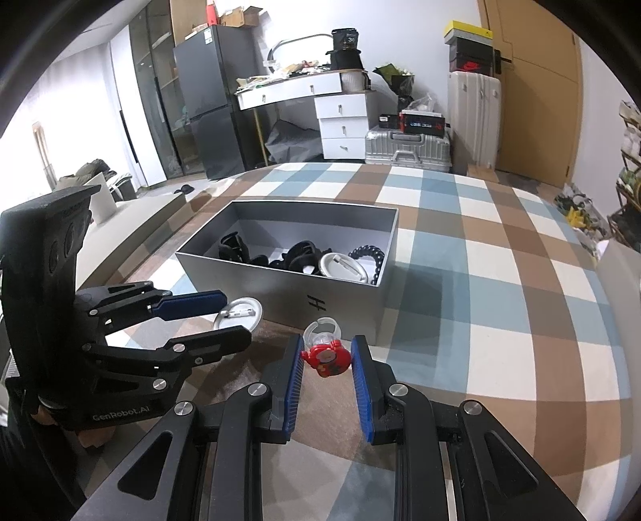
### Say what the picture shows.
A wide-angle view shows black gripper jaws by a small red and clear object, in front of an open grey box on a checked tabletop in a cluttered room.

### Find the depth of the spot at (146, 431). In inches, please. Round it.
5 inches

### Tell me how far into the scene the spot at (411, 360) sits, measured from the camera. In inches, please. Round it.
6 inches

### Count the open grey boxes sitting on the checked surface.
One box

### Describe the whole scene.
A robotic gripper with blue-lined jaws is positioned by a small red and clear object, over a table covered in a blue, brown and white checked cloth. An open grey box holding black items and a white ring sits on the table, with a round white item beside it. Behind it is a room with a dark fridge, a white desk with drawers, silver cases and a wooden door.

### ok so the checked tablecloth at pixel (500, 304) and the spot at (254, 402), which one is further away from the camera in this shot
The checked tablecloth at pixel (500, 304)

